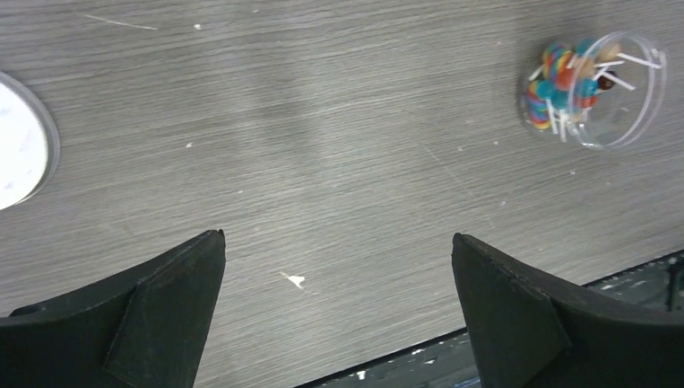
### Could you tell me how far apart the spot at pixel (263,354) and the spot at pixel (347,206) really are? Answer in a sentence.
The 3D distance between the spot at pixel (263,354) and the spot at pixel (347,206) comes to 139 mm.

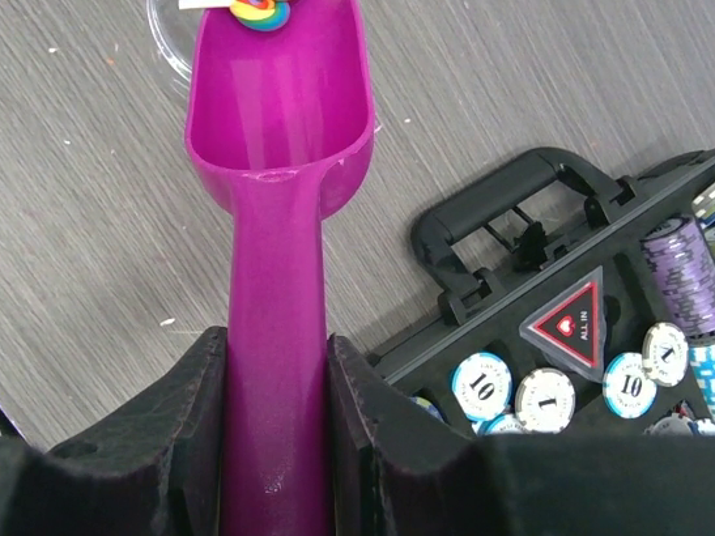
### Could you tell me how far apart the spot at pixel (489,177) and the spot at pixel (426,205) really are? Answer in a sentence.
The 3D distance between the spot at pixel (489,177) and the spot at pixel (426,205) comes to 45 mm.

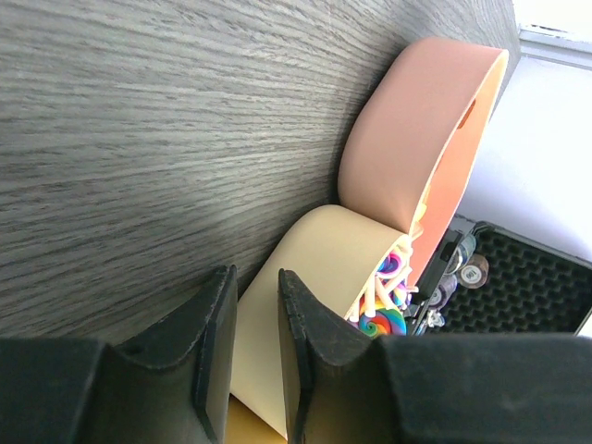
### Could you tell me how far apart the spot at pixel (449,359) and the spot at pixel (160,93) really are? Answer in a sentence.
The 3D distance between the spot at pixel (449,359) and the spot at pixel (160,93) comes to 79 mm.

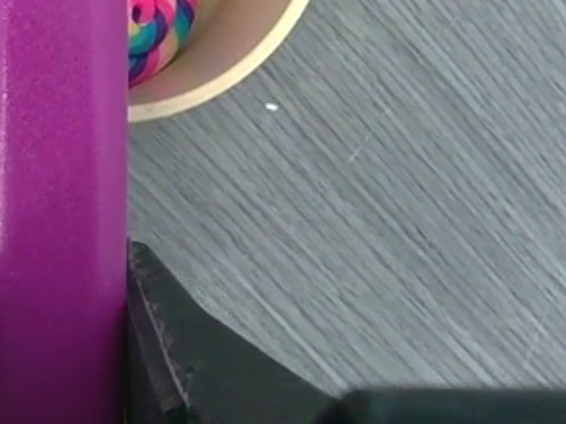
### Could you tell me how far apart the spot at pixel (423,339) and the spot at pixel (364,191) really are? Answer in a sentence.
The 3D distance between the spot at pixel (423,339) and the spot at pixel (364,191) comes to 39 mm.

